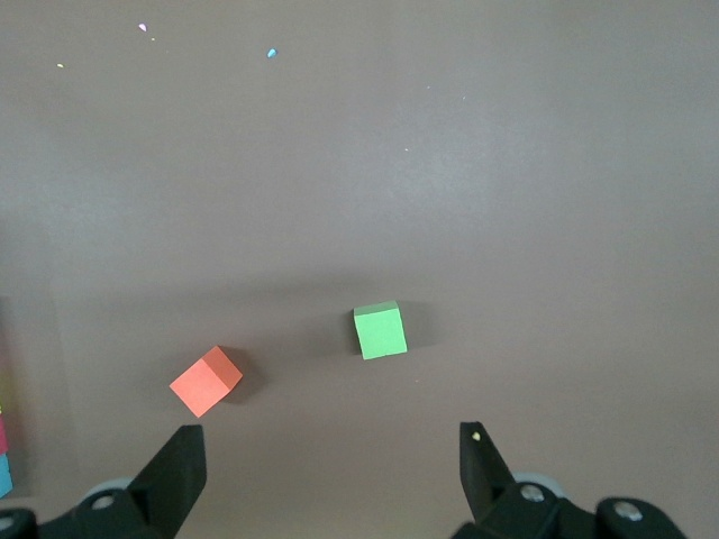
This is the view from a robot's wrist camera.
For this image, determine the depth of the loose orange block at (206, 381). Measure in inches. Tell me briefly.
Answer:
Roughly 22.7 in.
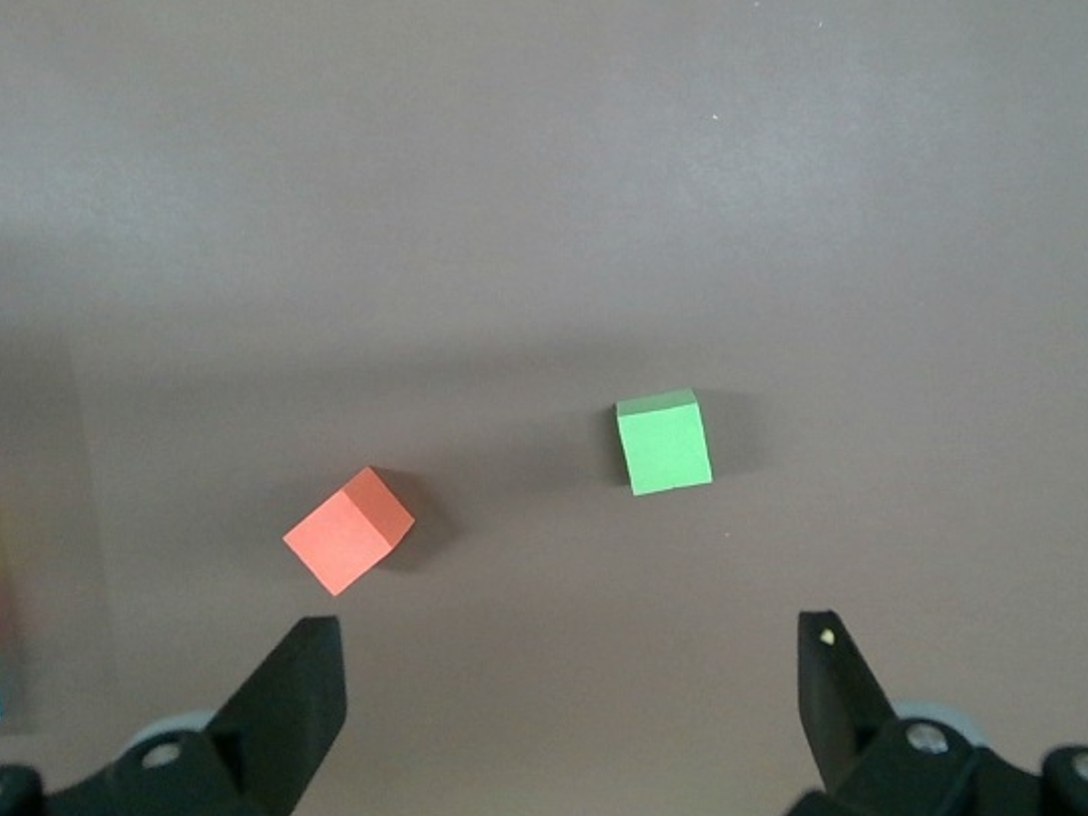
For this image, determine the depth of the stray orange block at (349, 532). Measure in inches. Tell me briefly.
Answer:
Roughly 22.5 in.
